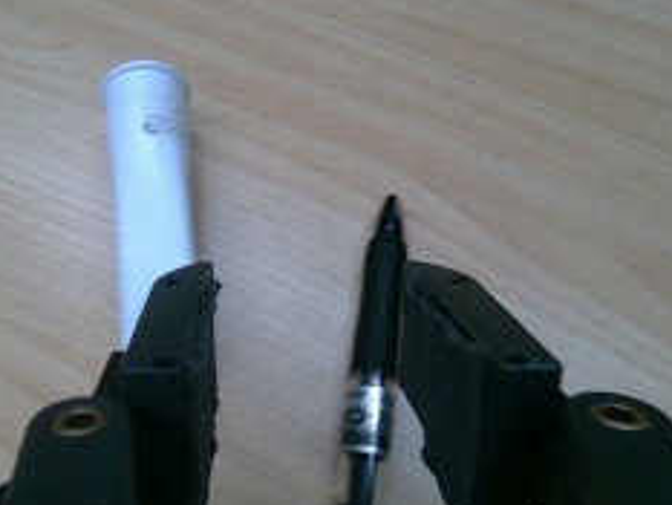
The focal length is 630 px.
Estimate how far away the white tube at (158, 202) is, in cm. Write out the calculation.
Physical size ~ 1.9 cm
Endpoints: (117, 205), (192, 200)
Size in pixels = sqrt((192 - 117)**2 + (205 - 200)**2) = 75 px
Distance = focal length * physical size / size in pixels = 630 * 1.9 / 75 = 16.0 cm
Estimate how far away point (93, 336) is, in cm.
16.4
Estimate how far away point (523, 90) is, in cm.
20.3
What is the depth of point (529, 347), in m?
0.075
